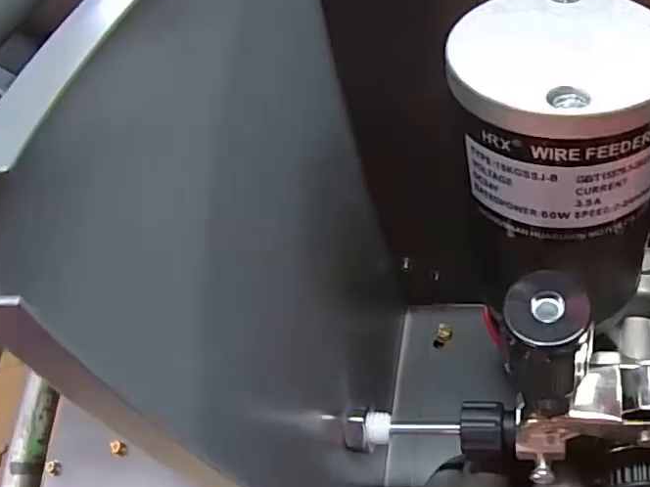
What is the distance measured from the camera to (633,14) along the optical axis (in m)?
0.139

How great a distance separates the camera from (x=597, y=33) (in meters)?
0.137

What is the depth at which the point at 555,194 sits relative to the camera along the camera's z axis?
0.462 feet

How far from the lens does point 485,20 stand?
151 millimetres
